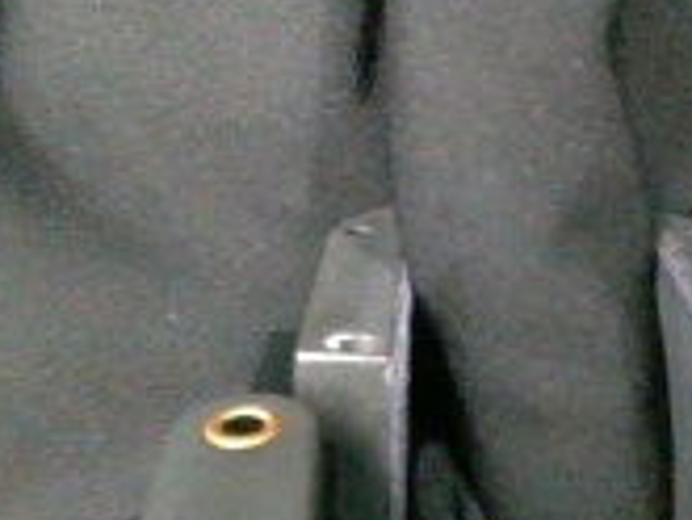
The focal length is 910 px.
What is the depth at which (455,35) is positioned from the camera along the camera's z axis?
0.277ft

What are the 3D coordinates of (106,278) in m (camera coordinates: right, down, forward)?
(-0.026, 0.002, 0.102)

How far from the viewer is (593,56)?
85 millimetres

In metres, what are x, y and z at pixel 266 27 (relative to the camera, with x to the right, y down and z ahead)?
(-0.008, -0.025, 0.096)

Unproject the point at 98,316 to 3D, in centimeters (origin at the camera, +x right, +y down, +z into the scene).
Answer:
(-2.6, 0.6, 10.0)

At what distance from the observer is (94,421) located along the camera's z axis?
9.8 cm

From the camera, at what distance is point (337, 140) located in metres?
0.10

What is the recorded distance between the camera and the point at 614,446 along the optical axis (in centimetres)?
8.3

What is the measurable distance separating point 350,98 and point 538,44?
0.02 metres

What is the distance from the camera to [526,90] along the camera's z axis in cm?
8.5

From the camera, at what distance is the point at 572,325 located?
0.275 ft

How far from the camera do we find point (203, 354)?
97mm

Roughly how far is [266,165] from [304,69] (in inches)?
0.43

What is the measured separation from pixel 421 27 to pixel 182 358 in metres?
0.04

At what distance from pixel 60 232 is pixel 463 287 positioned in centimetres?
4.7

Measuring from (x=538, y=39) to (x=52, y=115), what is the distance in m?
0.06

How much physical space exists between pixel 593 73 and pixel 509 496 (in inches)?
1.60

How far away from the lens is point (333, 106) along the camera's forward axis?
9.5 cm
